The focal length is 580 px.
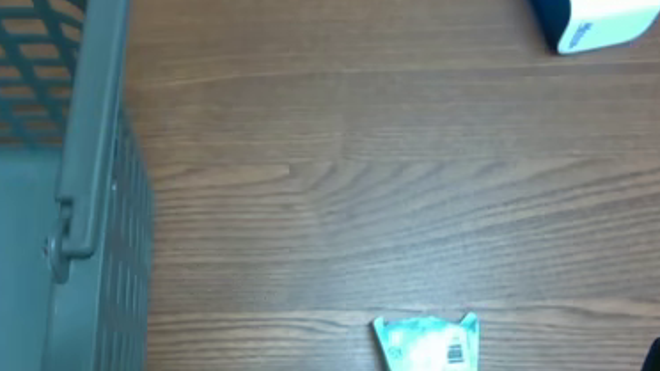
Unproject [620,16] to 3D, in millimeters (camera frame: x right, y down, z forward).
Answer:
(247, -144, 503)

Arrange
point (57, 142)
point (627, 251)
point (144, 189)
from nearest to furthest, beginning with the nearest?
point (144, 189) → point (57, 142) → point (627, 251)

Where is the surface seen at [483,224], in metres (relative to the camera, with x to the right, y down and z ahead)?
(0.127, 0.032, 0.490)

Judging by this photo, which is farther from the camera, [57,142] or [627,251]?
[627,251]

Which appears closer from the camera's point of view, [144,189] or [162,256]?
[144,189]

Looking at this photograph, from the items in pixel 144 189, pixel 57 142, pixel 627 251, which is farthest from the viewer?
pixel 627 251

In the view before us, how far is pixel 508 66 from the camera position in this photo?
539 mm

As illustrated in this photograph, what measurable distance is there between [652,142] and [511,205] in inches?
5.66

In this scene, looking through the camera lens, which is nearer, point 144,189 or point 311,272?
point 144,189

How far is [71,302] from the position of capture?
185 mm

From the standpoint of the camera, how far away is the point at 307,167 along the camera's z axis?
49.5 centimetres

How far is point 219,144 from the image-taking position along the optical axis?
1.629 feet

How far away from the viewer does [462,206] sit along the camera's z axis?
493 mm

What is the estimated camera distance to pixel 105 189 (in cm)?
19.3

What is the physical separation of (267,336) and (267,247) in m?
0.070

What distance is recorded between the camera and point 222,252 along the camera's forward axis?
18.41 inches

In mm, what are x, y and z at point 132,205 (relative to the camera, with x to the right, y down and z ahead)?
(-123, 12, 352)

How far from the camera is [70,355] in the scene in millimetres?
180

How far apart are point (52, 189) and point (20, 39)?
0.583 feet

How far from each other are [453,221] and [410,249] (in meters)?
0.044

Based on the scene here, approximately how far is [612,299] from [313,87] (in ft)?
0.997

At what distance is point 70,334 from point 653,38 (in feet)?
1.878

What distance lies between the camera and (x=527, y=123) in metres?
0.521
